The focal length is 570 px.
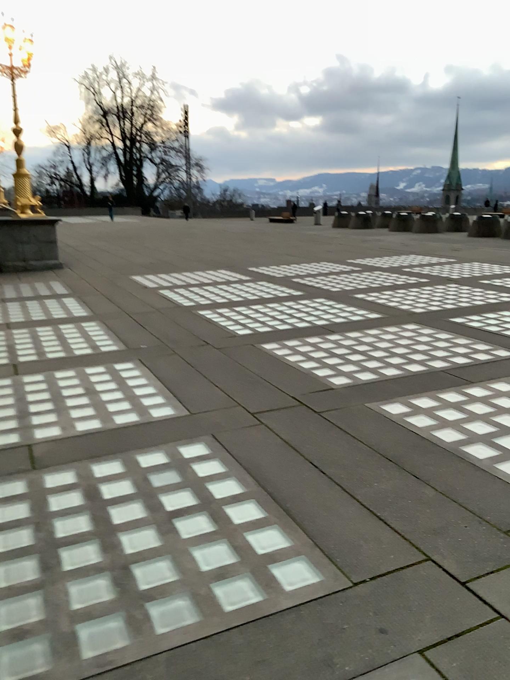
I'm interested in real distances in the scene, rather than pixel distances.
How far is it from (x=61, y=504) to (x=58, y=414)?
135cm

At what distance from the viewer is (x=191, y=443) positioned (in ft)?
12.2

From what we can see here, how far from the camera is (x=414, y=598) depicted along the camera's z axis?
7.34ft

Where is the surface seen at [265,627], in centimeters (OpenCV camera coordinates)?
(4, 109, 211)

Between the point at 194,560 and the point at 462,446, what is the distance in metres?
1.94

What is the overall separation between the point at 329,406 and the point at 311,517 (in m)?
1.59

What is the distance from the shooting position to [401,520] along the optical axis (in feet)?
9.09

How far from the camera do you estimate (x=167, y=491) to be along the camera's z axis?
3107 millimetres

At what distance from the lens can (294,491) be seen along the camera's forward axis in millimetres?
3078

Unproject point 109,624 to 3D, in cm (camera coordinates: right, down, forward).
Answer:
(-56, 113, 219)

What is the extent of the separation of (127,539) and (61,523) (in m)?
0.37

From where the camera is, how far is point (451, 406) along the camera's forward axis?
14.0 ft

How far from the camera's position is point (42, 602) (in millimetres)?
2248

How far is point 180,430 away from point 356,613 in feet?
6.64

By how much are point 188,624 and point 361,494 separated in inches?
48.4

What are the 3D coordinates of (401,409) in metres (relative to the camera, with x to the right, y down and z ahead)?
(1.10, 0.57, 4.23)

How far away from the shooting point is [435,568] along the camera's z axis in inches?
94.7

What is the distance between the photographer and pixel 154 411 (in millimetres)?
4270
